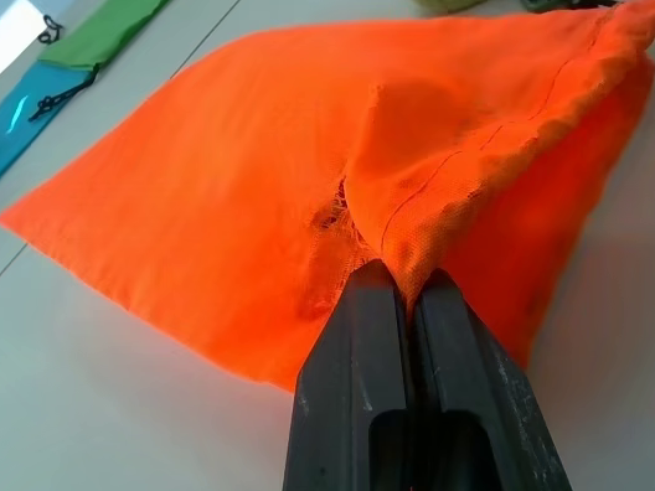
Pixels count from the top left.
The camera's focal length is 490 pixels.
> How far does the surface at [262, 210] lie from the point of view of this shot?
14.7 cm.
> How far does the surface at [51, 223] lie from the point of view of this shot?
20.4 cm.
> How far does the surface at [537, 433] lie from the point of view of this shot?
6.0 cm.
